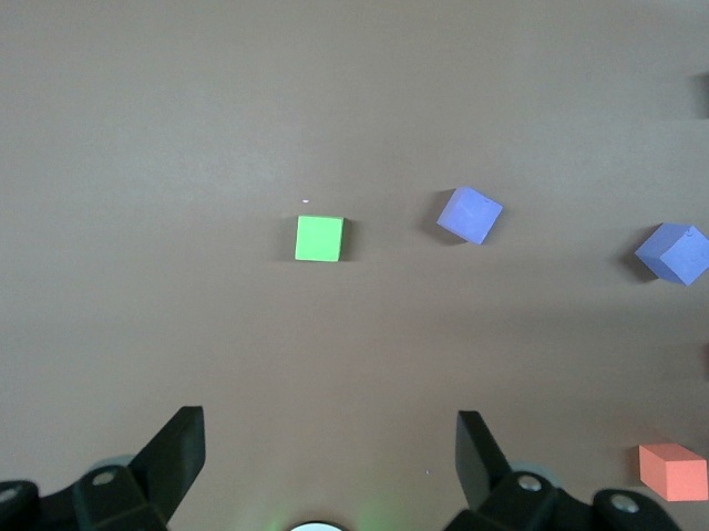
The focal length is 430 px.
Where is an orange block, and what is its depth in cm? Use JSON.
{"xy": [672, 470], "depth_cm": 62.9}
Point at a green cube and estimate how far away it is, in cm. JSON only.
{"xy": [318, 242], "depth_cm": 60.4}
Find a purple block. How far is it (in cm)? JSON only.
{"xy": [471, 212], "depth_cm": 58.1}
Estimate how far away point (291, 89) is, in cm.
61.8
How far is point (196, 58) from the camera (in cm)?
61.2
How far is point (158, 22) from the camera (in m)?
0.606
